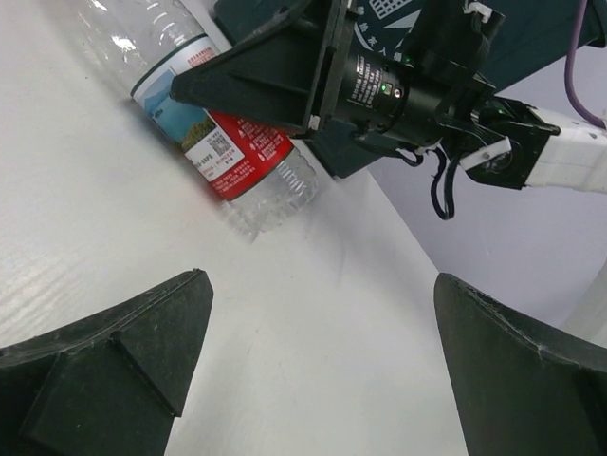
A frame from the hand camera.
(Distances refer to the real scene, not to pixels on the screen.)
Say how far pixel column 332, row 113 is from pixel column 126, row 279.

Roughly 16.3 centimeters in a straight line.

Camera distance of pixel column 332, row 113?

Depth: 27.5 centimeters.

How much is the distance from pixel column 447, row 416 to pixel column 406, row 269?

I get 22.6 centimeters.

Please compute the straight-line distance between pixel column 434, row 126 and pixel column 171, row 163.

~19.5 centimeters

